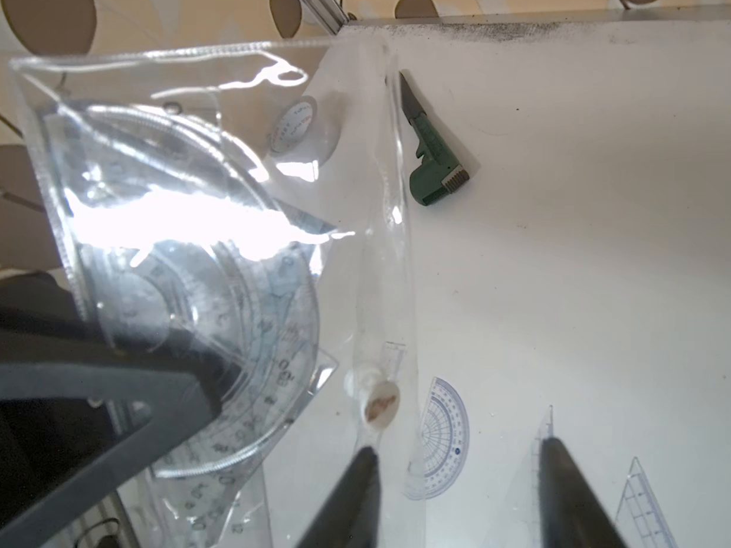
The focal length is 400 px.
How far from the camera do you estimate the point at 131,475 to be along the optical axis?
138 millimetres

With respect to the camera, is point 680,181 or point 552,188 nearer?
point 680,181

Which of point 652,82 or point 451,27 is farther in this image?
point 451,27

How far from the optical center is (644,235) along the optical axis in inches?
10.80

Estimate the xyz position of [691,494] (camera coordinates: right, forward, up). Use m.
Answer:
(0.201, 0.217, -0.128)

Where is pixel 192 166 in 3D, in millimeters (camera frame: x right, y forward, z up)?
(-46, 121, 28)

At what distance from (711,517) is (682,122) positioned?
272mm

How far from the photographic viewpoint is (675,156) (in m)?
0.28

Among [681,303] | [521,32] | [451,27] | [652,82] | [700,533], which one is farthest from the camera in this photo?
[451,27]

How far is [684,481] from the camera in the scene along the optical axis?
221 mm

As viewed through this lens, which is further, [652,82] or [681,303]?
[652,82]

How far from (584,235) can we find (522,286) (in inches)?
2.63

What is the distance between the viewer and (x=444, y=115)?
0.45m

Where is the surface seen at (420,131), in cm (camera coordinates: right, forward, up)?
(6.6, 44.6, 15.5)

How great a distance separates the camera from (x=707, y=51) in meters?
0.28

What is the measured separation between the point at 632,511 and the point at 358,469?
25.0 cm

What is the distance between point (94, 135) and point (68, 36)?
58.1 centimetres

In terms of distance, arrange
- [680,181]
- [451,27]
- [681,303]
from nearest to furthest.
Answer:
[681,303], [680,181], [451,27]

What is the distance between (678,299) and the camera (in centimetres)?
24.8

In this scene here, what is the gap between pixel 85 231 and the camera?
5.00 inches

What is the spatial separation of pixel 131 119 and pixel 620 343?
0.30 metres

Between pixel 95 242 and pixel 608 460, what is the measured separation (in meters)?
0.30

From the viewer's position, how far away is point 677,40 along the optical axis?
11.78 inches
